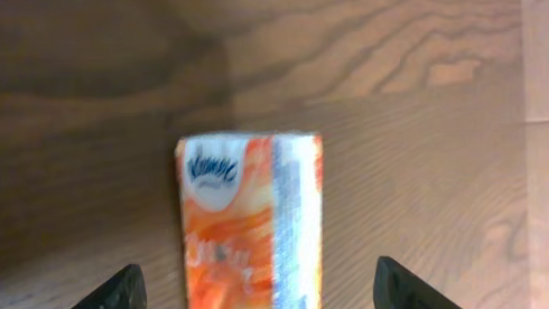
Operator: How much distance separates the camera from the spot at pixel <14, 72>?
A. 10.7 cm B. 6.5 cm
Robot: A. 10.7 cm
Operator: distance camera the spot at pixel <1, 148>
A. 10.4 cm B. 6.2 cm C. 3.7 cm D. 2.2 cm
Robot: A. 10.4 cm
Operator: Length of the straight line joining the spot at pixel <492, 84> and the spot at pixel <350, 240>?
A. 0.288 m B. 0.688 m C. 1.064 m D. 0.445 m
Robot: A. 0.288 m
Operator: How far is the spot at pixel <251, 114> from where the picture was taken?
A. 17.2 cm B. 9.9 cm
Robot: A. 17.2 cm
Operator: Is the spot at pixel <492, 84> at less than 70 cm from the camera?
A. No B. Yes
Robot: B. Yes
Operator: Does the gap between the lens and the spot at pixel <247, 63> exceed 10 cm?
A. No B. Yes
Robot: B. Yes
